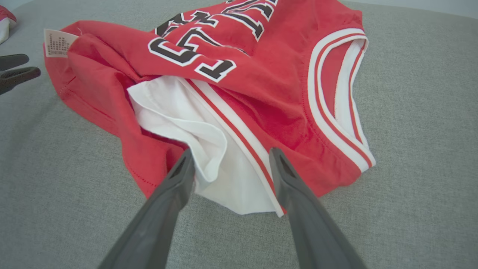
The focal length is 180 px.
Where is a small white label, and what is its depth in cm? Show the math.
Position in the image: (56, 43)
Edges: (60, 57), (61, 31)
Size in pixels = √((61 - 60)² + (57 - 31)²) = 26 px
Real size ≈ 2.5 cm
Distance from the camera = focal length × real size / size in pixels = 180 × 2.5 / 26 = 17.3 cm
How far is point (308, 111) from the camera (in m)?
0.160
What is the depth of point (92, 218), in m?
0.158
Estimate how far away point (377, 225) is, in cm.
13.9
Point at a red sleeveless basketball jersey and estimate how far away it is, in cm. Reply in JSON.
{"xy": [261, 86], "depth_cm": 13.9}
